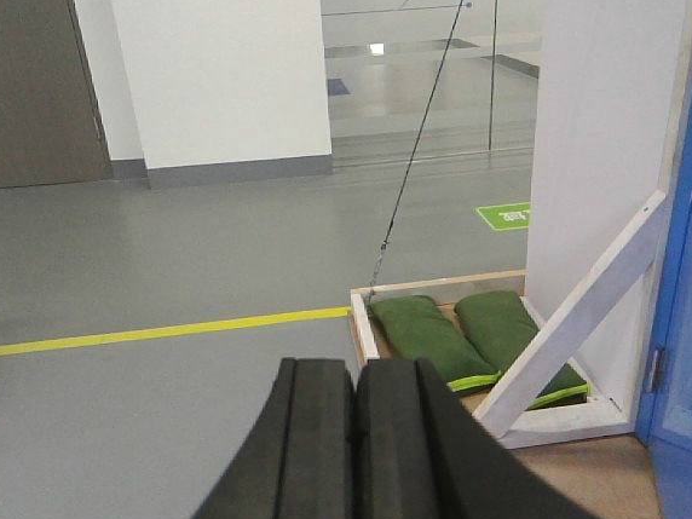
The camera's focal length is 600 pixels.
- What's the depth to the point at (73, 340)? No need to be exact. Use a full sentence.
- Relative to the camera, the point at (73, 340) sits at a depth of 188 centimeters.
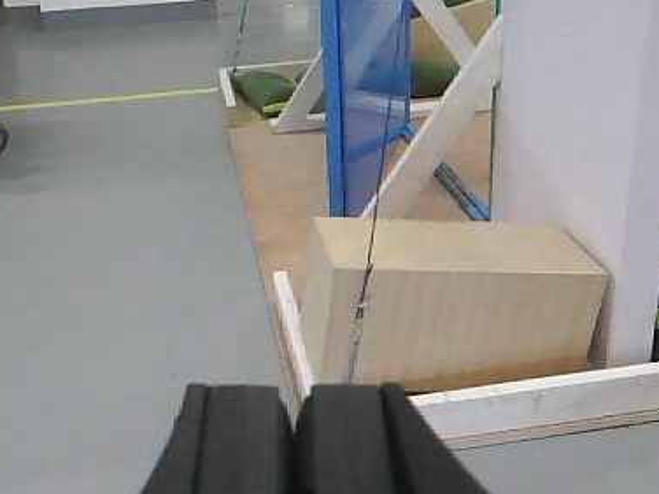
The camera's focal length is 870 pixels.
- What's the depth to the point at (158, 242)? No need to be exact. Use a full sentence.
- Relative to the camera, the point at (158, 242) sits at a depth of 237 centimeters.
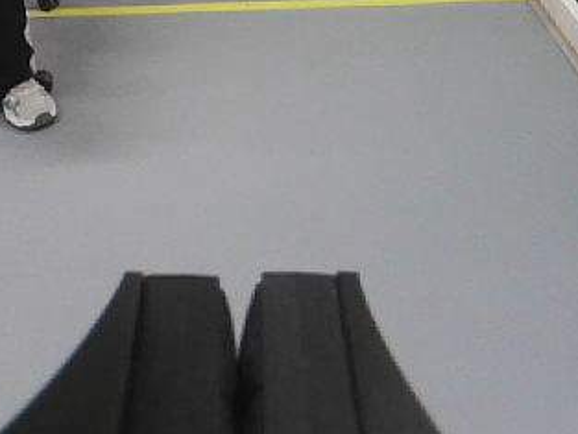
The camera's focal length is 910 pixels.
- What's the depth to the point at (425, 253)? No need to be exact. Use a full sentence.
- Relative to the camera, the point at (425, 253) sits at a depth of 155 centimeters.
